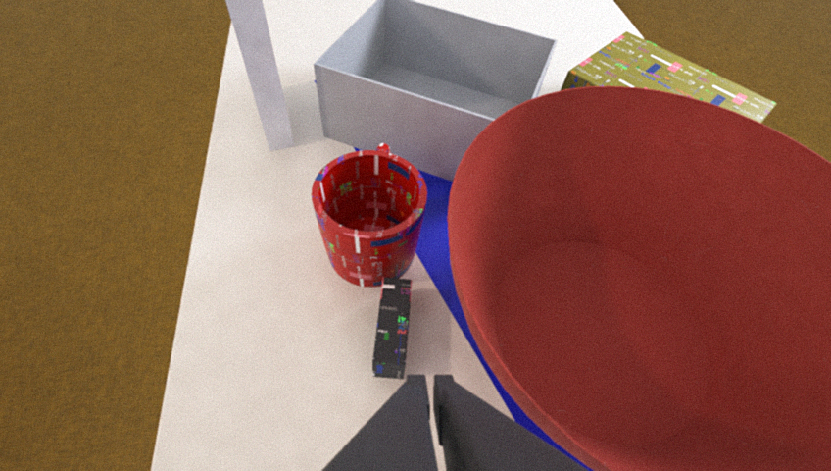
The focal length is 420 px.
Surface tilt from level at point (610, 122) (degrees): 74
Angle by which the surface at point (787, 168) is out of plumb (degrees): 11
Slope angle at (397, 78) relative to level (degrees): 0
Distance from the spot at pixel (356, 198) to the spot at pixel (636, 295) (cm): 23
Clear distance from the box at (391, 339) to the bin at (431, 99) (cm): 13
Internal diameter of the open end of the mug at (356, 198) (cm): 7
